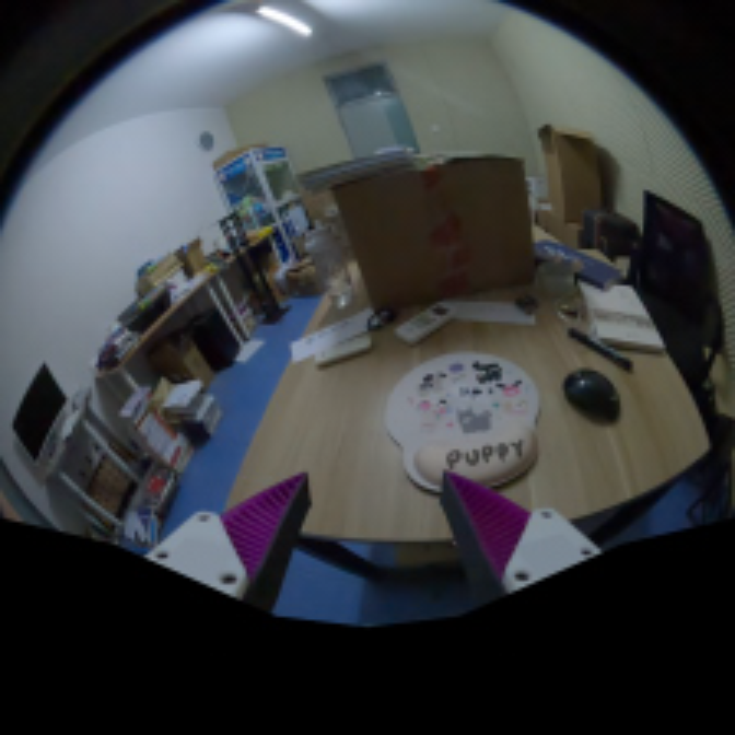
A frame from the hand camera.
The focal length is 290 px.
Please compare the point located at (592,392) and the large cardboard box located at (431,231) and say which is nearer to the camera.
The point located at (592,392)

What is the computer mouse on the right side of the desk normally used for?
It is normally used to move a pointer and click on things on a computer screen.

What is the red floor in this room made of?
The floor is actually blue, not red, and I can't tell for sure what it is made of.

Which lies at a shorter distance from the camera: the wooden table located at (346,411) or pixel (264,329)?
The wooden table located at (346,411)

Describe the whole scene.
This is a cluttered room seen through a wide, round lens, with a gripper's two purple-ridged fingers at the bottom. In front of them is a wooden desk with a decorated mouse pad, a mouse, a pen, papers and a big cardboard box. More furniture piled with items stands along the left wall, and there is a light on the ceiling.

